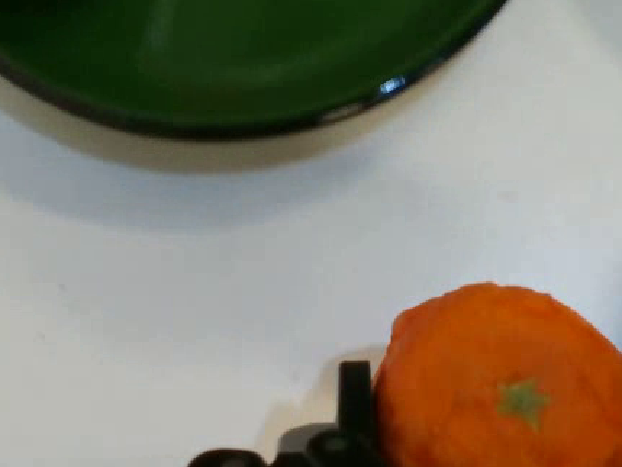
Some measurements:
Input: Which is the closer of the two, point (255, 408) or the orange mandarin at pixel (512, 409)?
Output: The orange mandarin at pixel (512, 409)
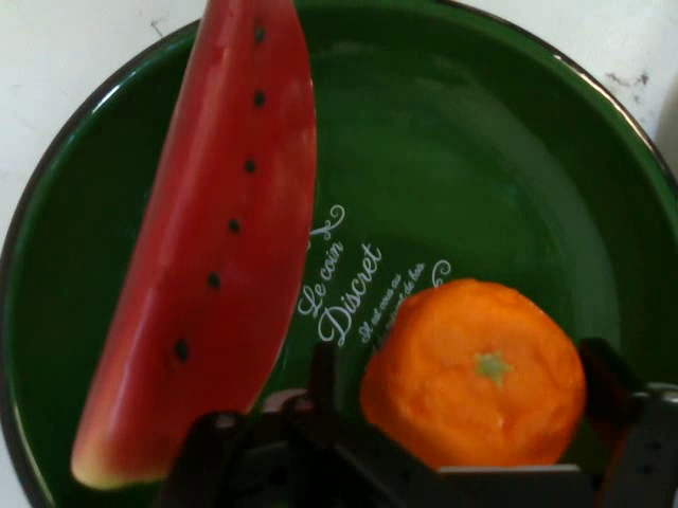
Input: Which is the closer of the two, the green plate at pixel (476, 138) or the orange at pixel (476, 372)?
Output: The orange
